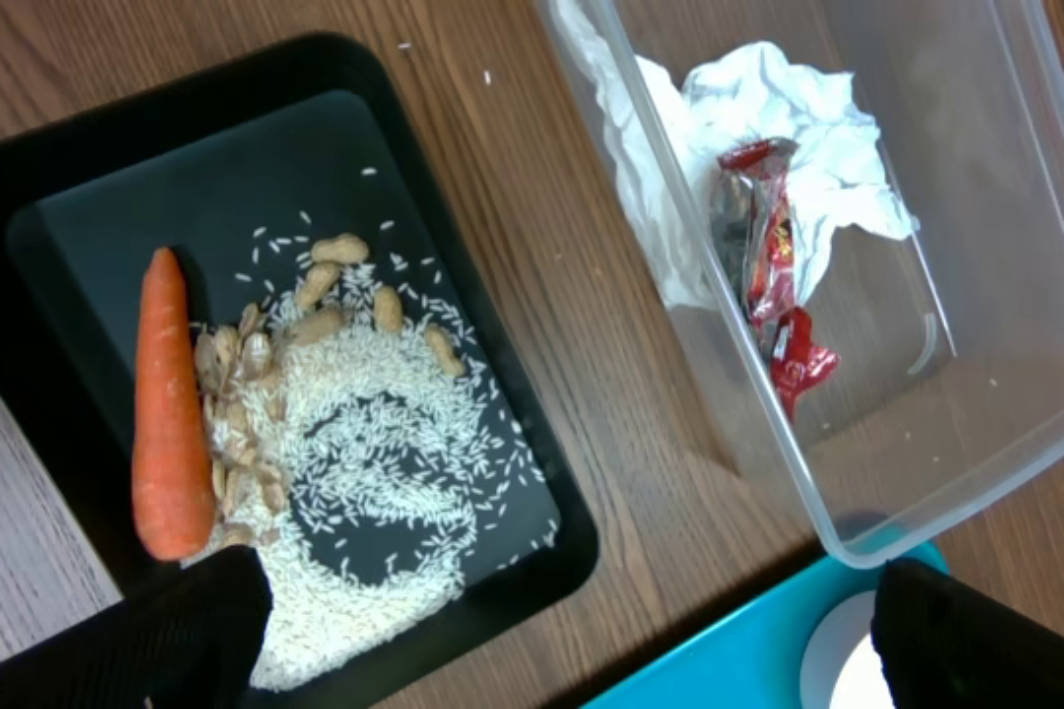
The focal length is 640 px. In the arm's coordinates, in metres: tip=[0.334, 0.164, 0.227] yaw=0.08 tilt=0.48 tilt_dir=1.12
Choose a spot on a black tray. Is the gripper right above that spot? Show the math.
Black tray: pixel (52, 347)
Spot straight below the gripper: (452, 402)
Offset right in the picture ≈ -0.173 m
Offset up in the picture ≈ 0.027 m
Picture right, in the arm's axes = (cos(yaw), sin(yaw)) = (cos(0.08), sin(0.08)) = (0.997, 0.080)
Picture up, in the arm's axes = (-sin(yaw), cos(yaw)) = (-0.080, 0.997)
Move = offset right * picture right + offset up * picture up = -0.173 * (0.997, 0.080) + 0.027 * (-0.080, 0.997) = (-0.175, 0.013) m
Target = tip + move = (0.334, 0.164) + (-0.175, 0.013) = (0.159, 0.177) m
Length of the move = sqrt((-0.175)^2 + 0.013^2) = 0.175 m
Lined up (within 0.02 m)? 0.175 >= 0.02, so no
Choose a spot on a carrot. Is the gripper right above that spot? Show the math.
Carrot: pixel (174, 503)
Spot straight below the gripper: (452, 402)
Offset right in the picture ≈ -0.118 m
Offset up in the picture ≈ -0.038 m
Picture right, in the arm's axes = (cos(yaw), sin(yaw)) = (cos(0.08), sin(0.08)) = (0.997, 0.080)
Picture up, in the arm's axes = (-sin(yaw), cos(yaw)) = (-0.080, 0.997)
Move = offset right * picture right + offset up * picture up = -0.118 * (0.997, 0.080) + (-0.038) * (-0.080, 0.997) = (-0.115, -0.047) m
Target = tip + move = (0.334, 0.164) + (-0.115, -0.047) = (0.219, 0.117) m
Length of the move = sqrt((-0.115)^2 + (-0.047)^2) = 0.124 m
Lined up (within 0.02 m)? 0.124 >= 0.02, so no
